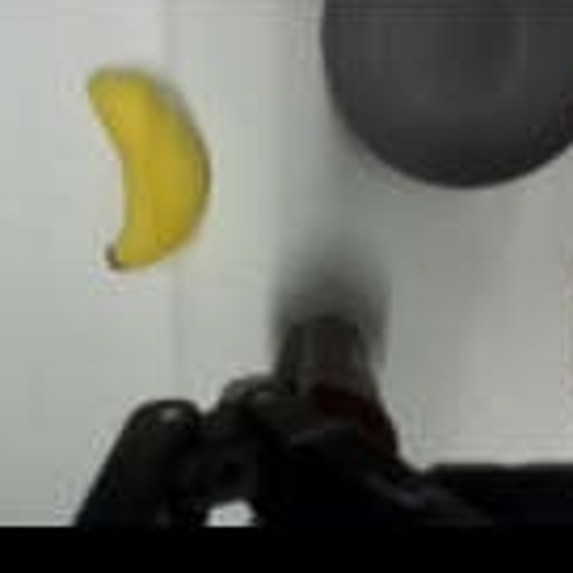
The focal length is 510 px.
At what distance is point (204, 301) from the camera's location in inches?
16.68

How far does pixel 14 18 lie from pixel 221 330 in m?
0.264

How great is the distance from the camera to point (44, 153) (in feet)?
1.323

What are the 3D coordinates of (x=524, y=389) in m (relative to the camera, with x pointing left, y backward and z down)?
(-0.199, -0.407, 0.087)

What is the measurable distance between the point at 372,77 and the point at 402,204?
9.3cm

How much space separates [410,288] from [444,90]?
0.150m

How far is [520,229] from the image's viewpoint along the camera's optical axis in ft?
1.199

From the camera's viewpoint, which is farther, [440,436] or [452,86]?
[440,436]

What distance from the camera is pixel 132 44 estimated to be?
367 millimetres

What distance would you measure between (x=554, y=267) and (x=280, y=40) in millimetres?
263

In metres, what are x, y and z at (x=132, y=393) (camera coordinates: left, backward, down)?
(0.128, -0.462, 0.091)

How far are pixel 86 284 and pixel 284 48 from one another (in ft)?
0.788

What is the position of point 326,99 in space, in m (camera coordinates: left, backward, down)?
(-0.029, -0.358, -0.134)

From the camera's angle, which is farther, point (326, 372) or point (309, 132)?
point (309, 132)

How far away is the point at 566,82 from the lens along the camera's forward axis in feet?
0.972

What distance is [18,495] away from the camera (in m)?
0.513

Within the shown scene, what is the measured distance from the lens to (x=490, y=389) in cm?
41.1

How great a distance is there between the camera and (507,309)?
1.271 feet

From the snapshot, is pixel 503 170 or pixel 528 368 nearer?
pixel 503 170

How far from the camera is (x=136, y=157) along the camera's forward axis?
35.4 centimetres

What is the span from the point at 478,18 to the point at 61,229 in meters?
0.343

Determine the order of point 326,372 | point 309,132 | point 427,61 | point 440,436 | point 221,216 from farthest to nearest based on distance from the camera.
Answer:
1. point 440,436
2. point 221,216
3. point 309,132
4. point 427,61
5. point 326,372

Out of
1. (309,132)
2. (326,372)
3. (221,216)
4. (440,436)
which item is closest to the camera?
(326,372)
